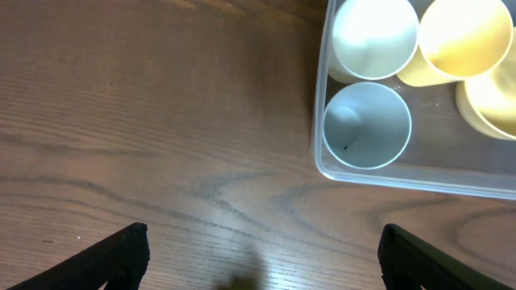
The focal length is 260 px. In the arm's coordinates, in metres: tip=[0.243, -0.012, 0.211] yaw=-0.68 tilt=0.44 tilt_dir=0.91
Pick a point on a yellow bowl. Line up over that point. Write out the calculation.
Yellow bowl: pixel (466, 32)
Where the gripper would land: (259, 170)
Offset right in the image ~ 0.193 m
Offset up in the image ~ 0.141 m
Image right, in the arm's axes = (cos(yaw), sin(yaw)) = (cos(-0.68), sin(-0.68)) = (0.778, -0.629)
Image up, in the arm's axes = (-sin(yaw), cos(yaw)) = (0.629, 0.778)
Move = offset right * image right + offset up * image up = 0.193 * (0.778, -0.629) + 0.141 * (0.629, 0.778) = (0.239, -0.012) m
New position = tip + move = (0.243, -0.012) + (0.239, -0.012) = (0.482, -0.024) m
Length of the move = sqrt(0.239**2 + (-0.012)**2) = 0.239 m
Lined up before the move (within 0.02 m)? 0.239 >= 0.02, so no
